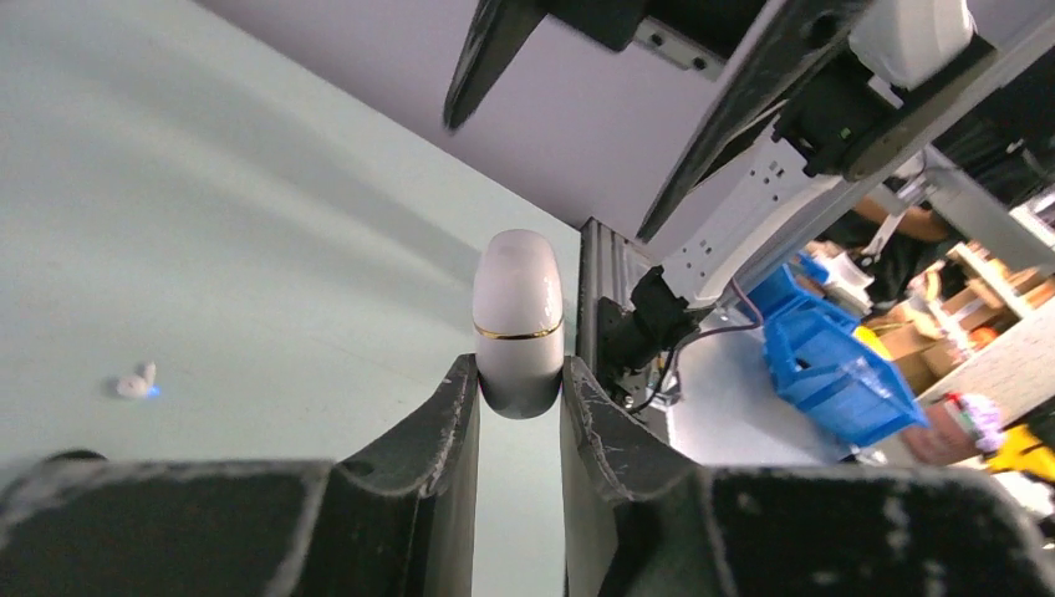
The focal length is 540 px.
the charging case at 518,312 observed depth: 0.13 meters
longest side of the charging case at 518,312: 0.05 meters
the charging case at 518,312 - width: 0.02 meters
